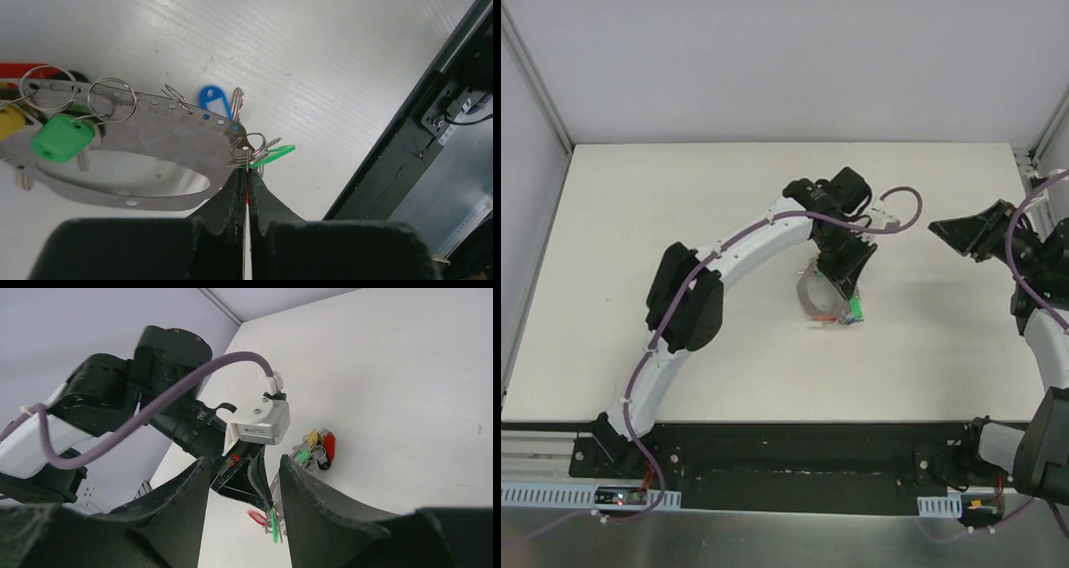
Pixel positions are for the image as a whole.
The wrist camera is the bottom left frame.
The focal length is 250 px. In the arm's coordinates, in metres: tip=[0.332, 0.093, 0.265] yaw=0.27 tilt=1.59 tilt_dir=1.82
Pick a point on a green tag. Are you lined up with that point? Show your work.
Green tag: pixel (273, 525)
Where the gripper would land, going straight down: (401, 547)
Error right in the image: about -0.127 m
Error up in the image: about 0.041 m
Image right, in the arm's axes = (cos(yaw), sin(yaw)) = (cos(0.27), sin(0.27)) = (0.964, 0.267)
Image up, in the arm's axes = (-sin(yaw), cos(yaw)) = (-0.267, 0.964)
Move = error right * image right + error up * image up = -0.127 * (0.964, 0.267) + 0.041 * (-0.267, 0.964) = (-0.133, 0.006) m
Goal = tip + move = (0.332, 0.093) + (-0.133, 0.006) = (0.199, 0.099) m
Distance to move = sqrt((-0.133)^2 + 0.006^2) = 0.133 m
Lined up (within 0.02 m)? 0.133 >= 0.02, so no
